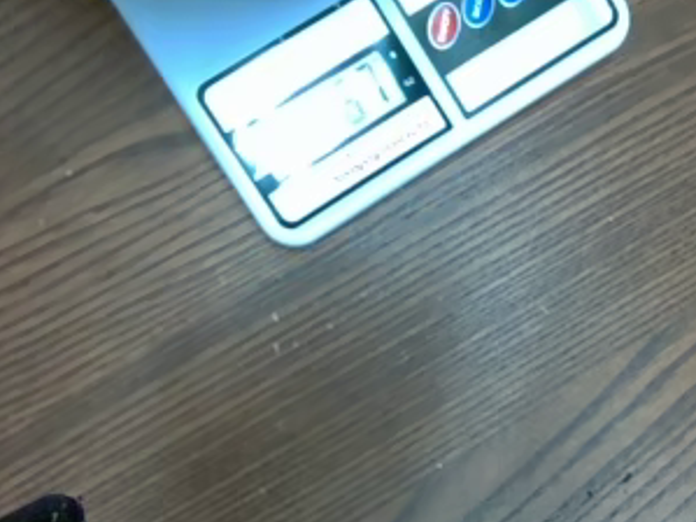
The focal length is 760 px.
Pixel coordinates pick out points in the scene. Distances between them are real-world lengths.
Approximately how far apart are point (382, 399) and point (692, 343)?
0.120 m

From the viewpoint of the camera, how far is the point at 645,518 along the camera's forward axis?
0.888ft

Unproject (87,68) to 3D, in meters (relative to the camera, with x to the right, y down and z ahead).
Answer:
(-0.090, -0.068, 0.284)

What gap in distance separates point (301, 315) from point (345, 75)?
3.38 inches

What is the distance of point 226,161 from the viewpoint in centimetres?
26.3

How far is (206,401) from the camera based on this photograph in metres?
0.278

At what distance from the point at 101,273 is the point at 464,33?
0.501 feet

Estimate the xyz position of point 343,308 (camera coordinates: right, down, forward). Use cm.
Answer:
(0.0, 1.7, 27.8)

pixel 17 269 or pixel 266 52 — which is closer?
pixel 266 52

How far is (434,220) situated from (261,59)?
3.20 inches

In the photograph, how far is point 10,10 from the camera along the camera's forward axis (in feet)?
0.939

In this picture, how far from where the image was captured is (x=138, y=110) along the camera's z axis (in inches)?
11.15

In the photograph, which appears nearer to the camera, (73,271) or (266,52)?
(266,52)

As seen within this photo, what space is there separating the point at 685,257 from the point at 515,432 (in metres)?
0.093

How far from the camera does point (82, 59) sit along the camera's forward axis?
0.934ft

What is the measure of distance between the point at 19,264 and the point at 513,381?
180mm

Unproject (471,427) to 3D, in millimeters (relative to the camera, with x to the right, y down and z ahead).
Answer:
(46, 61, 275)

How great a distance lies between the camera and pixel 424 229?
27.8 cm

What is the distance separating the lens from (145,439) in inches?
10.97

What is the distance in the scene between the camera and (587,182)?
276 millimetres
